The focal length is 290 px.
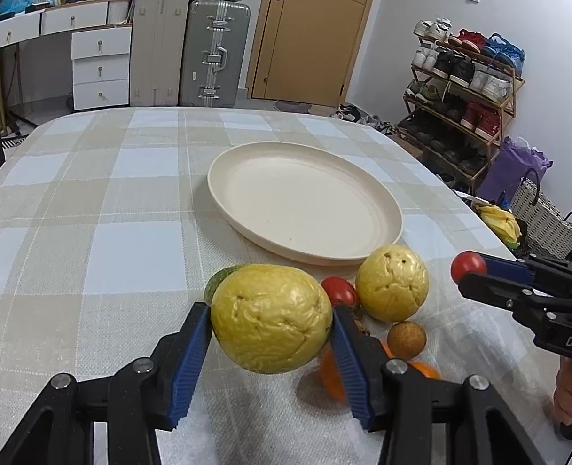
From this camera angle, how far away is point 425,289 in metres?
0.174

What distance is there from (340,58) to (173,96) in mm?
1449

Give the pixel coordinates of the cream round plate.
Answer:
(367, 247)

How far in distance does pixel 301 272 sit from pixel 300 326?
0.024 m

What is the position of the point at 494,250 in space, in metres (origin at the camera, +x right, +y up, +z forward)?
(0.304, -0.026, 0.339)

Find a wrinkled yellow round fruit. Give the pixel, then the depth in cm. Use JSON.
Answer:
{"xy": [271, 319], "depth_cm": 9.9}

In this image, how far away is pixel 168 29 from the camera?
115.9cm

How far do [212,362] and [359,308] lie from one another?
107 mm

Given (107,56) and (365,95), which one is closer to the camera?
(107,56)

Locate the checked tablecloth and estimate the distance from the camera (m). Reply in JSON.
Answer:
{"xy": [89, 203], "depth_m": 0.224}

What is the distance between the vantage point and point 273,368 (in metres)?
0.101

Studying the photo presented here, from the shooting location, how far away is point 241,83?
2.000 m

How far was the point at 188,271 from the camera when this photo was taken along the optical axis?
0.657 ft

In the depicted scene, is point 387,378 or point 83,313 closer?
point 387,378

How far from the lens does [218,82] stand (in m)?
1.463

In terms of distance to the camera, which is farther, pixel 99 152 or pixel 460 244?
pixel 460 244

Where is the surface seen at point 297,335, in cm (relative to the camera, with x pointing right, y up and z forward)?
(0.4, -3.7, 9.9)

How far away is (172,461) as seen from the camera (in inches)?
4.02

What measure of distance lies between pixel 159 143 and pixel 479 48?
1.565 meters

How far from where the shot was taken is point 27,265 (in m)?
0.155
